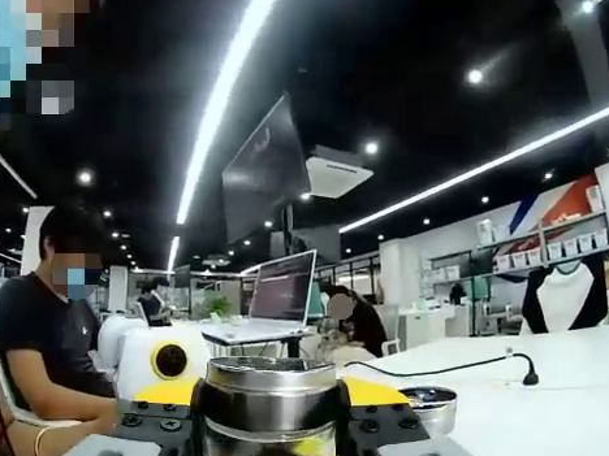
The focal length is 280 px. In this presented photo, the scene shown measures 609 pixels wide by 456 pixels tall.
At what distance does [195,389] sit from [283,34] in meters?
2.487

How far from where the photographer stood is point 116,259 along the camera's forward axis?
5565 mm

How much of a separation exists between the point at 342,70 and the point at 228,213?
1987 mm

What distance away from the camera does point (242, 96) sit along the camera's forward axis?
2.559 m

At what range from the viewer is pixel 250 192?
100.4cm

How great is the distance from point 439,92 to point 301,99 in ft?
5.024

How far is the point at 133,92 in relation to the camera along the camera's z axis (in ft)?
7.055

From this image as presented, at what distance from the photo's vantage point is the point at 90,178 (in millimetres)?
3367

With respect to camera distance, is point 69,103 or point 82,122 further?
point 82,122

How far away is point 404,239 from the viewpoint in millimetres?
5749

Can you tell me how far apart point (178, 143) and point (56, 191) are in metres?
2.904

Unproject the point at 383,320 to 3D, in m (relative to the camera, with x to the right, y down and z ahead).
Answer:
(0.735, 0.819, 2.330)

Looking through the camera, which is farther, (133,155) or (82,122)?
(133,155)

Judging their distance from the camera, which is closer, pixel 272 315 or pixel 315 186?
pixel 272 315

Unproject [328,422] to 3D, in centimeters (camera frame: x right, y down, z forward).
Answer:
(1.1, 6.8, 7.9)

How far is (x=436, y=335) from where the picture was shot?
9.900 ft

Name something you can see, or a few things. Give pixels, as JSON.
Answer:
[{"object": "seated person", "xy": [52, 335]}]

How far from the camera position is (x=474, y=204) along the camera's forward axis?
4853 mm
